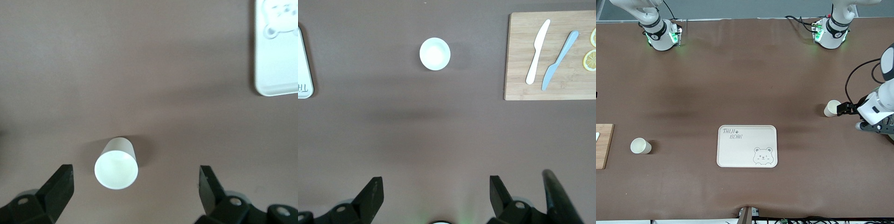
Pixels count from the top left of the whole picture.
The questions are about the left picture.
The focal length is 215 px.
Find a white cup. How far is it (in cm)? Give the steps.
Location: (117, 163)
Endpoints: (105, 186), (131, 144)
Size in pixels = sqrt((131 - 105)^2 + (186 - 144)^2) = 49 px
Physical size: about 9.1 cm
Depth = focal length * physical size / size in pixels = 215 * 9.1 / 49 = 39.9 cm
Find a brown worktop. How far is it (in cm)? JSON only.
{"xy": [109, 43], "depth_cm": 41.1}
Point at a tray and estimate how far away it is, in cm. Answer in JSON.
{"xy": [288, 79], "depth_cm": 44.9}
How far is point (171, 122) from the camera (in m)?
0.457
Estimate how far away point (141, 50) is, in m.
0.419
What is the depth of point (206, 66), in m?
0.436
